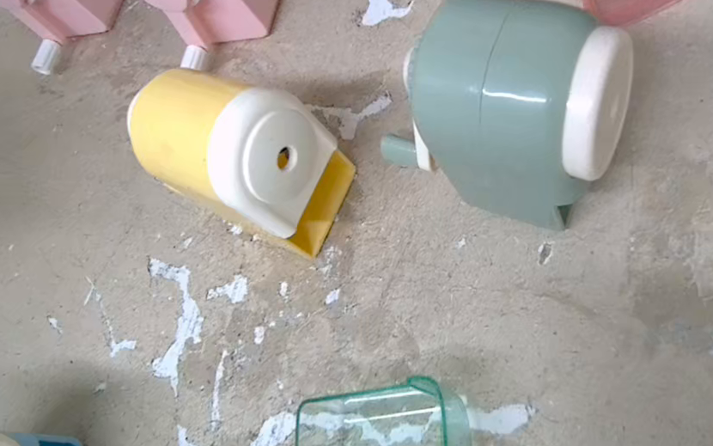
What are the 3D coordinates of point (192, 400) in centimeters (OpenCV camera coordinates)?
(-7.2, 7.7, 29.1)

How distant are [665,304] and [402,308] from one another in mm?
110

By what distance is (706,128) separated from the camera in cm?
22.2

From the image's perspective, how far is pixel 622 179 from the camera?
0.231 meters

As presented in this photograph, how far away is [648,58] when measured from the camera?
0.804ft

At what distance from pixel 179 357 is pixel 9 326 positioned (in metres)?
0.124

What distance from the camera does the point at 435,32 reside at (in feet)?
0.635

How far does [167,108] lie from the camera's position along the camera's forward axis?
0.239m

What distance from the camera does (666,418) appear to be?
0.195 meters

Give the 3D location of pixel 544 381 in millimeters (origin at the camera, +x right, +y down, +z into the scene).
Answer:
(75, 58, 219)

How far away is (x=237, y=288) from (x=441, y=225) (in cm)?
10.8

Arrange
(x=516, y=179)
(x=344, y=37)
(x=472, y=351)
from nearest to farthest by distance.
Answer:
1. (x=516, y=179)
2. (x=472, y=351)
3. (x=344, y=37)

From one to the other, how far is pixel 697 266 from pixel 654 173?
0.041 m

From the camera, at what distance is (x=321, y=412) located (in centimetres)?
25.9

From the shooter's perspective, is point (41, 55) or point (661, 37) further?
point (41, 55)

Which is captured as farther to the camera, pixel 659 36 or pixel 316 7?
pixel 316 7

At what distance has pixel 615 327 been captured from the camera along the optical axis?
21.3 centimetres

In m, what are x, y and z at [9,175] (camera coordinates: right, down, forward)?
(-0.219, -0.030, 0.422)

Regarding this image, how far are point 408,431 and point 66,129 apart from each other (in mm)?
304

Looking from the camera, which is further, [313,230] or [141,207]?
[141,207]

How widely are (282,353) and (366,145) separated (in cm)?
10.3

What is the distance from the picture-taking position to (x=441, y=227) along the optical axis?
26.3 cm

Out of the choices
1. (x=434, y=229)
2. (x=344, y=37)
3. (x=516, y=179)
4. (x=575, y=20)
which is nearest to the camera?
(x=575, y=20)
